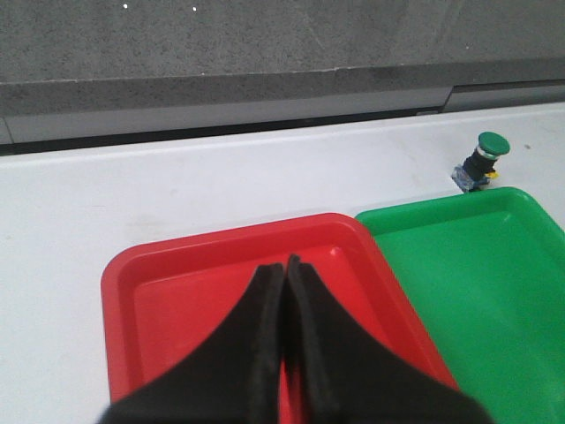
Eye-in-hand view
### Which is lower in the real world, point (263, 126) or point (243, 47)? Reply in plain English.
Point (263, 126) is lower.

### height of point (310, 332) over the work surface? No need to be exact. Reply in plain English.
Its height is 30 centimeters.

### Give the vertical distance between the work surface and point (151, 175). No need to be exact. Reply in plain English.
It's 0 centimeters up.

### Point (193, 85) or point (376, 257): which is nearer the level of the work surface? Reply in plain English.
It's point (376, 257).

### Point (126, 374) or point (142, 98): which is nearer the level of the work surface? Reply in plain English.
Point (126, 374) is lower.

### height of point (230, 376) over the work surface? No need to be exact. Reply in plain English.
It's 31 centimeters up.

